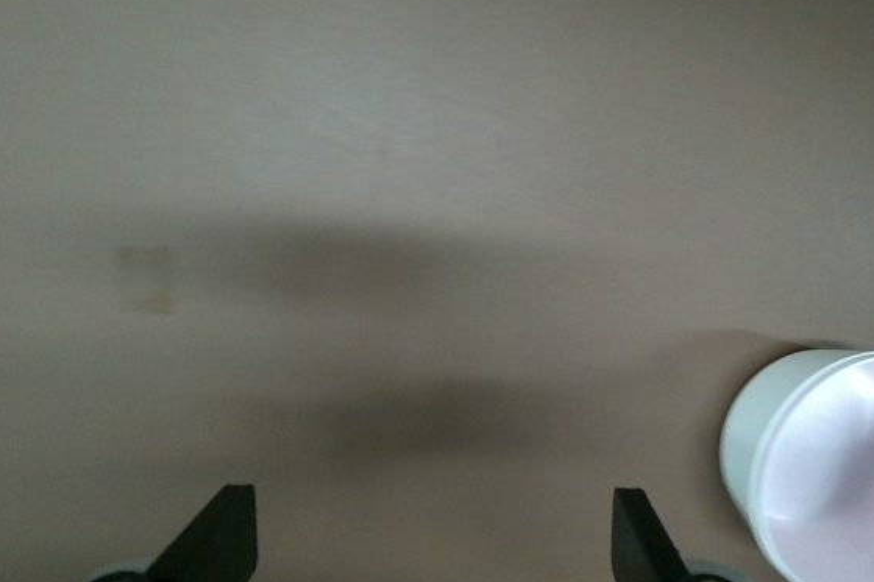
Looking down the gripper's axis, how far ahead of the tips is the white bowl, in centimetres?
about 10.9 cm
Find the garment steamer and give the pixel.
no garment steamer visible
